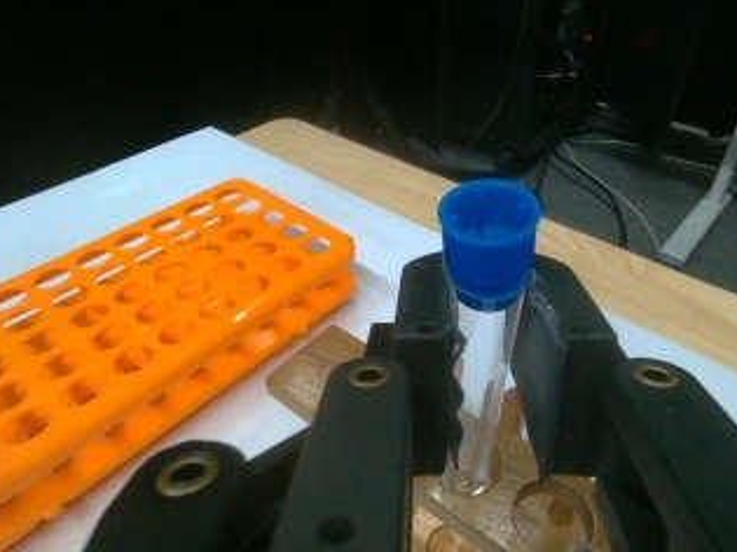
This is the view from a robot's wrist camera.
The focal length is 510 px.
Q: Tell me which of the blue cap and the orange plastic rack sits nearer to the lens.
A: the blue cap
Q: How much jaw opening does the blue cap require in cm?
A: roughly 1.2 cm
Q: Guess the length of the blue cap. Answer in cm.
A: roughly 1.9 cm
